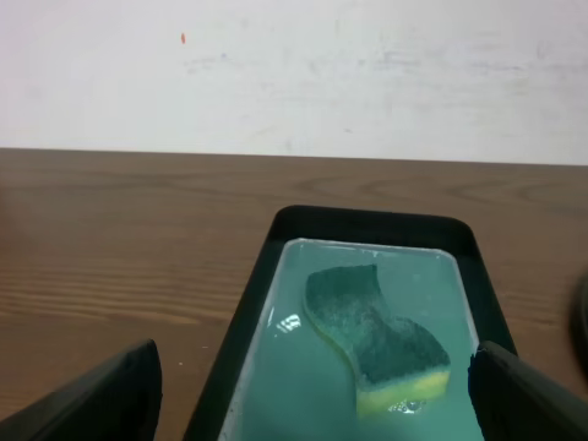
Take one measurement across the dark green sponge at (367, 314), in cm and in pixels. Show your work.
Physical size ~ 11.5 cm
Edges: (342, 267), (411, 399)
Size in pixels = sqrt((411 - 342)**2 + (399 - 267)**2) = 149 px
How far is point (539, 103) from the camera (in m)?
0.560
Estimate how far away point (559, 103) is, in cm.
55.9
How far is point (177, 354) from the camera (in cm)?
29.6
